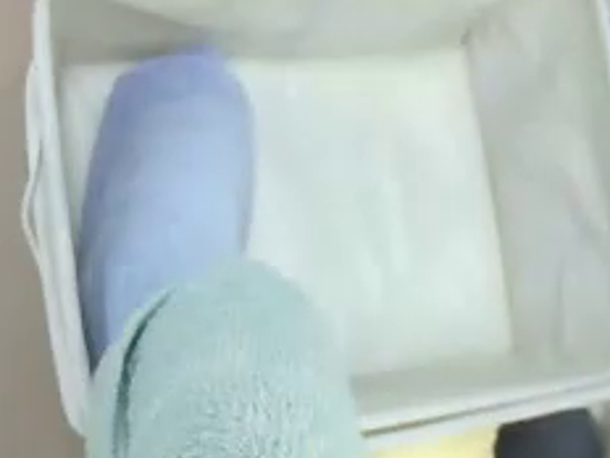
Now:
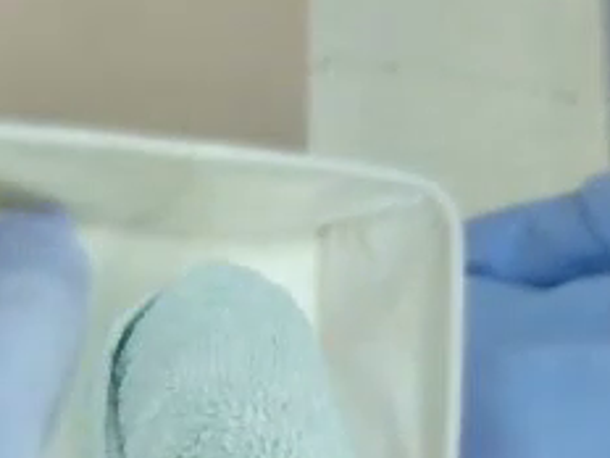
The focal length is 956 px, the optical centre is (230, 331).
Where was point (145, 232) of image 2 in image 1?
[299, 60]
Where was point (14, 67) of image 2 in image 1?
out of view
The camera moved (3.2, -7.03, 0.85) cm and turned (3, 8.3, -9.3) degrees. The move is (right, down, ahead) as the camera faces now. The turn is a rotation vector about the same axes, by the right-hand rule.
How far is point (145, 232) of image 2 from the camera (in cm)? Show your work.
Match in image 1: (299, 60)
Lens distortion: too large to triangulate
Depth by eye ≈ 53.9 cm
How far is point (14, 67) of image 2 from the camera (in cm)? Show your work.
Match in image 1: out of view, so can't triangulate
Depth by eye ≈ 52.2 cm
